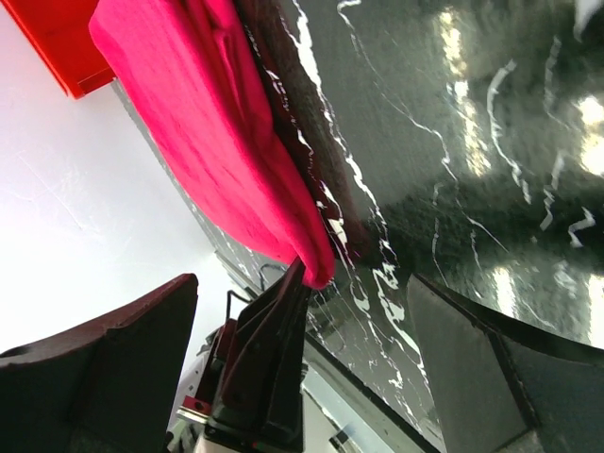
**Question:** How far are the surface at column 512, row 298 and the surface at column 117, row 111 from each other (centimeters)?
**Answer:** Approx. 83.3 centimeters

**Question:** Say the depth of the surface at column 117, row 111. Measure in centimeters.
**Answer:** Approx. 76.6 centimeters

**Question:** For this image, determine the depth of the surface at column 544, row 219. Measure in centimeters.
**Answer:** Approx. 10.6 centimeters

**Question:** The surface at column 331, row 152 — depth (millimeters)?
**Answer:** Approx. 183 millimeters

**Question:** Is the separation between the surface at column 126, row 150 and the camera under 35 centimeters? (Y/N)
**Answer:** N

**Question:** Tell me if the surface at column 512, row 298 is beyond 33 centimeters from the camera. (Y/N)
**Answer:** N

